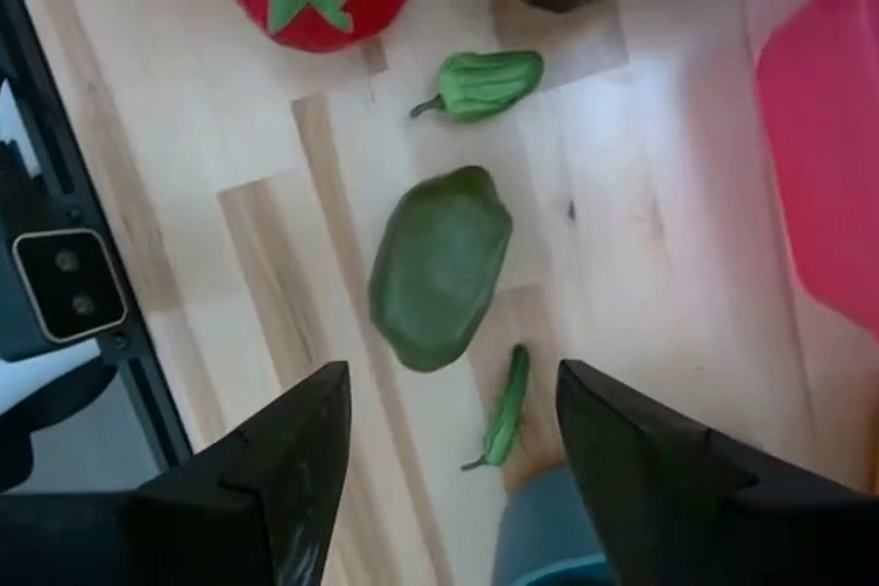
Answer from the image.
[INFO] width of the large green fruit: 4.2 centimeters
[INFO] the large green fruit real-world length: 7.5 centimeters
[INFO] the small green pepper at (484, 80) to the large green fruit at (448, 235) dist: 5.9 centimeters
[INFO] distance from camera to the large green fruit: 18.2 centimeters
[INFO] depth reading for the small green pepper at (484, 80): 19.1 centimeters
